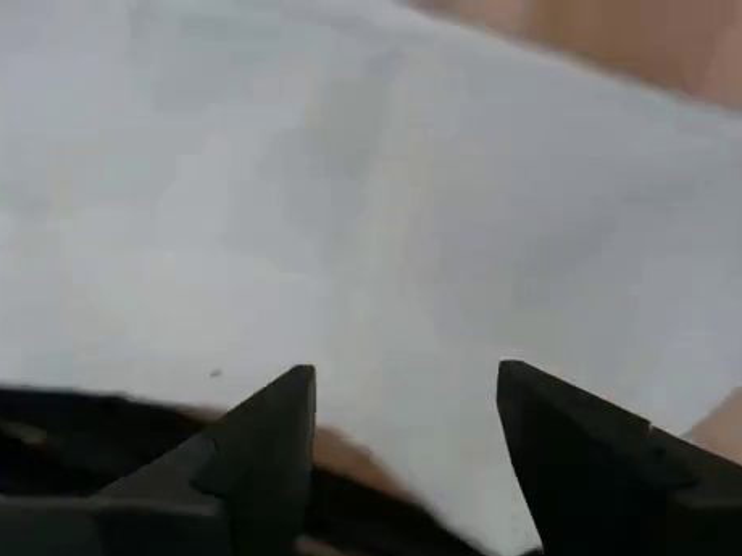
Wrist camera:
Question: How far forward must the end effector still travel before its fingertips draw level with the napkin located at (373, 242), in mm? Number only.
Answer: 58

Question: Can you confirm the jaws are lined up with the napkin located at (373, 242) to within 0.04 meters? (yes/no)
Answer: Yes

